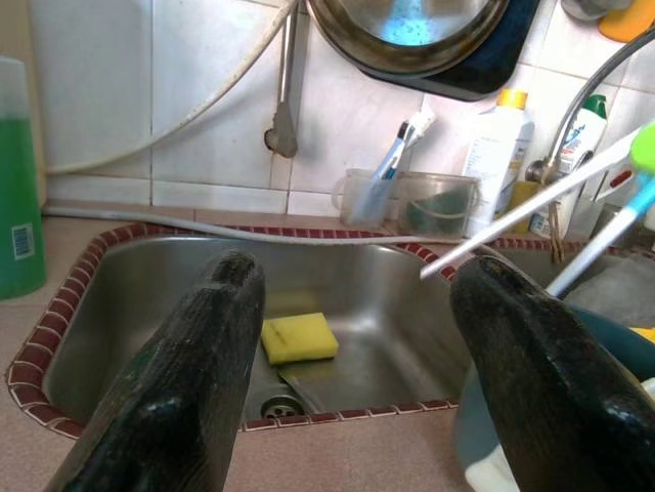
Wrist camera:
How far back from the lens is the spot at [638, 336]? A rough figure will do.
=> 21 cm.
Could you estimate how far the spot at [388, 279] is from the camera? A rough figure will do.
=> 59 cm.
Does the spot at [403, 250] or the spot at [624, 106] sit farther from the camera?
=> The spot at [624, 106].
So how far away from us is the spot at [597, 291] in this picture? A rough figure will do.
=> 69 cm.
Which is closer to where the photo was taken from, the spot at [572, 202] or the spot at [128, 271]?
=> The spot at [128, 271].
